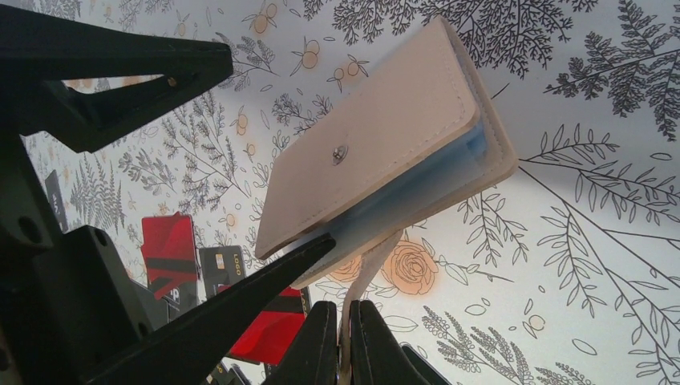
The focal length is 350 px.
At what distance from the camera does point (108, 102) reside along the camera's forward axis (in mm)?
142

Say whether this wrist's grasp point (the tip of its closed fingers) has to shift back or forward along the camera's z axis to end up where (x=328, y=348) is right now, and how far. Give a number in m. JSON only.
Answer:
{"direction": "back", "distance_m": 0.026}

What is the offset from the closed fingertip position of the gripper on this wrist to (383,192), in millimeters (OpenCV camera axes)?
(13, -35, 26)

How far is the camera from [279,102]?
0.205 m

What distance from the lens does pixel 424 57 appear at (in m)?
0.119

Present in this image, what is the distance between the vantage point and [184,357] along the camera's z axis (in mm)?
86

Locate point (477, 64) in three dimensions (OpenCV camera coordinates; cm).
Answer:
(5.5, -5.3, 13.9)

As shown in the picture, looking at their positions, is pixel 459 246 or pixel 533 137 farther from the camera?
pixel 459 246

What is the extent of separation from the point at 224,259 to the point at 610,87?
0.786 ft

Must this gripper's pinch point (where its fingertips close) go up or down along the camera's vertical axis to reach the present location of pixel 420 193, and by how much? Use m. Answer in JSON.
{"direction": "up", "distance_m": 0.035}

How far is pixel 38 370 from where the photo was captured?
0.317 ft

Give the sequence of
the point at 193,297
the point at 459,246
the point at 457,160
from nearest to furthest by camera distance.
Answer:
the point at 457,160 → the point at 459,246 → the point at 193,297

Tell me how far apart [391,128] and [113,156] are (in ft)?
1.130

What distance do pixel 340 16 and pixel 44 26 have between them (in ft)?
0.399

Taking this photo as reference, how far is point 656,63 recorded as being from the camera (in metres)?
0.108

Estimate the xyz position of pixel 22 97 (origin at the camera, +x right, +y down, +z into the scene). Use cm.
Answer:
(-10.1, -3.1, 10.8)

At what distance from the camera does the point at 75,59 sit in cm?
10.1

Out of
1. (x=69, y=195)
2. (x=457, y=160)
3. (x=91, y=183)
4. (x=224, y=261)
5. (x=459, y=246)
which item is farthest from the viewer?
(x=69, y=195)

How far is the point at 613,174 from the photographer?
0.117 meters

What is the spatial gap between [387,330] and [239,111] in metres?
0.193

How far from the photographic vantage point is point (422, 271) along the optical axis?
16.2 cm

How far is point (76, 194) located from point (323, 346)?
48.3 centimetres

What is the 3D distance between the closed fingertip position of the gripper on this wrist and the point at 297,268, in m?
0.024

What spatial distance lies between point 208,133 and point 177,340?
0.628 ft

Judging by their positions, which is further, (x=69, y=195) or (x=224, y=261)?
(x=69, y=195)

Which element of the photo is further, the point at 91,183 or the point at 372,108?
the point at 91,183

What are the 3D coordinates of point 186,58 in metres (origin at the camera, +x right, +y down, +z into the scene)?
(-0.056, -0.050, 0.124)
